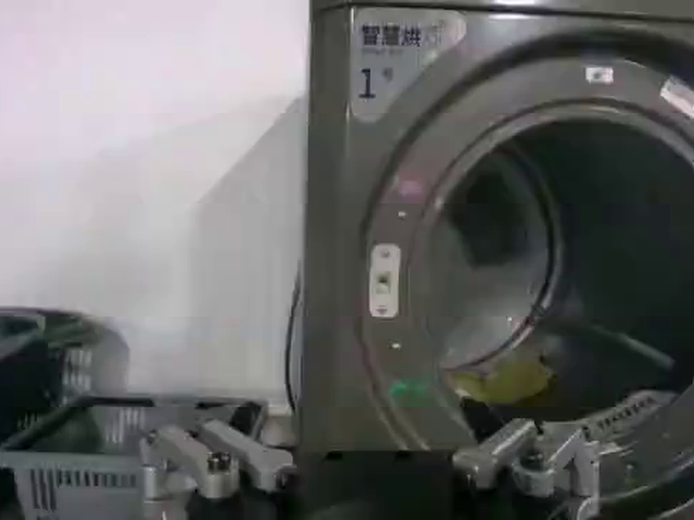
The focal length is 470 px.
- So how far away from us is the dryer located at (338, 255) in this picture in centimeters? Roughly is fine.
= 3
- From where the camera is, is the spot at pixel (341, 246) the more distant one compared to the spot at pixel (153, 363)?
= no
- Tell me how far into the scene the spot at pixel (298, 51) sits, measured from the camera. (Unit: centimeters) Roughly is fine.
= 7
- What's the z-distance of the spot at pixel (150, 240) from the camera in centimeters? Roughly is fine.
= 7
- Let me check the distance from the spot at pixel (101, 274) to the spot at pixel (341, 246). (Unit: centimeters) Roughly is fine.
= 5
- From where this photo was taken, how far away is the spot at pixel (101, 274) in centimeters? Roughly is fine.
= 7
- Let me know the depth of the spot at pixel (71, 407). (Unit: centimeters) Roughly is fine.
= 6
